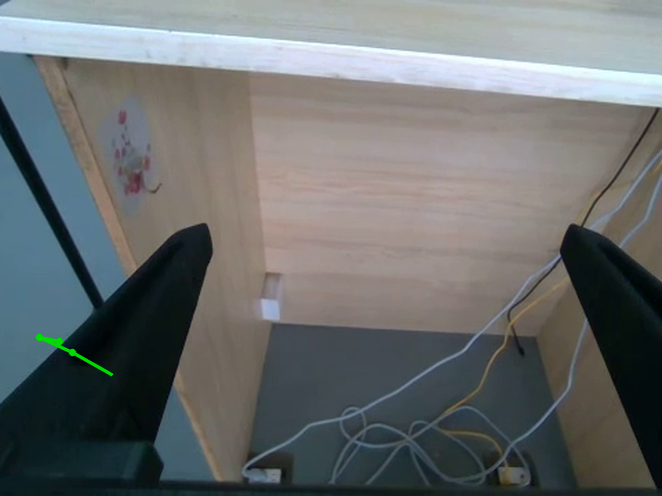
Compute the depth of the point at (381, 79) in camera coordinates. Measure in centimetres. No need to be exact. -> Roughly 25 cm.
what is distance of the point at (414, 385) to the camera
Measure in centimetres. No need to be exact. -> Roughly 108 cm.
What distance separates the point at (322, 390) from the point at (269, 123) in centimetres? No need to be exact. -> Roughly 63 cm.
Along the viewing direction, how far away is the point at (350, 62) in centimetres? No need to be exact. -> Roughly 25 cm.
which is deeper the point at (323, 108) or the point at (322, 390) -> The point at (322, 390).
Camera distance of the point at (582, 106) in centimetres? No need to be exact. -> Roughly 74 cm.
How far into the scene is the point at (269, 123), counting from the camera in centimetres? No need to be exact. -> Roughly 78 cm.
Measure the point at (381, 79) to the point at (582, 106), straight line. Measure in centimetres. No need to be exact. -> Roughly 64 cm.
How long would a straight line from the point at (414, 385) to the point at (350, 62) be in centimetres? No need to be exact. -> Roughly 96 cm.
